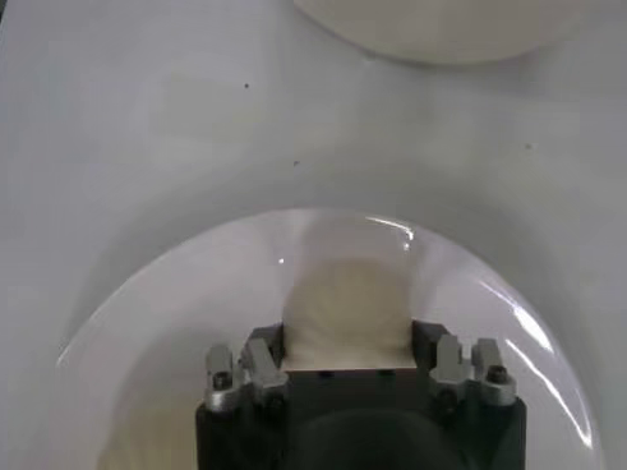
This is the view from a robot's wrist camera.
Q1. How far back from the lens is the point at (413, 115)?
(A) 27.5 cm
(B) 56.9 cm
A1. A

Q2. How far is it from the point at (335, 92) over to the point at (137, 74)?
(A) 6.5 cm
(B) 9.1 cm
(C) 18.0 cm
(D) 12.8 cm
A2. D

Q3. The point at (339, 335) and the point at (45, 276): which is further from the camera?
(A) the point at (45, 276)
(B) the point at (339, 335)
A3. A

Q4. In this picture, how far from the camera is the point at (4, 428)?
(A) 24.9 cm
(B) 6.0 cm
(C) 9.6 cm
(D) 15.5 cm
A4. A

Q5. How distant is the point at (339, 335) from the point at (413, 115)?
(A) 15.2 cm
(B) 9.1 cm
A5. A

Q6. What's the distance from my viewpoint to the point at (335, 92)?
(A) 59.9 cm
(B) 27.7 cm
A6. B

